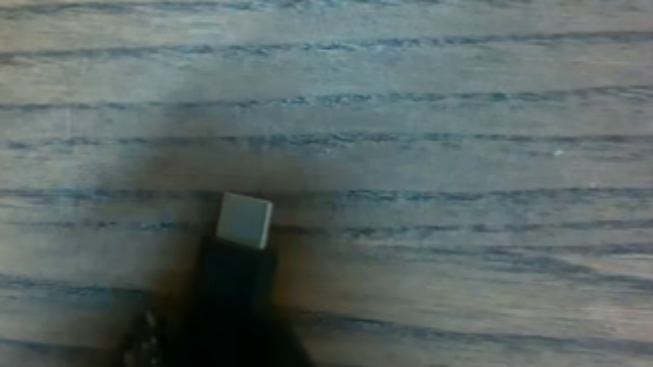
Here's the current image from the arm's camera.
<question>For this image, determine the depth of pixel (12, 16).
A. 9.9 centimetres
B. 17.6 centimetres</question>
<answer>A</answer>
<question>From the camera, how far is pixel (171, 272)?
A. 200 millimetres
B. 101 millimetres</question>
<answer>B</answer>
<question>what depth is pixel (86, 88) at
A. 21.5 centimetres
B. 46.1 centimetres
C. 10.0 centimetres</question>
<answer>C</answer>
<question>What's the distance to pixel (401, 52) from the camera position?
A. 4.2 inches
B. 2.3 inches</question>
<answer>A</answer>
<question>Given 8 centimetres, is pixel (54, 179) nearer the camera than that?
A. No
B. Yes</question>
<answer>A</answer>
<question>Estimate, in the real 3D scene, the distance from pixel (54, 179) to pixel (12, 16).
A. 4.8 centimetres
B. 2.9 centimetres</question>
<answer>B</answer>
